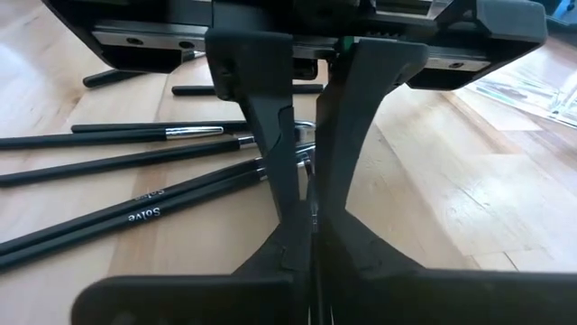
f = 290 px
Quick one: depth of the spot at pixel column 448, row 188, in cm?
I'd say 15.8 cm.
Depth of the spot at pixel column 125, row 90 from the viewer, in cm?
I'd say 19.3 cm.
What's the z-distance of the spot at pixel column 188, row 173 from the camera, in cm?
14.3 cm or so.
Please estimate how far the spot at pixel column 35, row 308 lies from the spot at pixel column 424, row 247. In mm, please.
It comes to 143 mm.
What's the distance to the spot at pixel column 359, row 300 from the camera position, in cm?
The spot at pixel column 359, row 300 sits about 6.2 cm away.
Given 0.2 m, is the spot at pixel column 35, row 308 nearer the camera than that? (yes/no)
yes
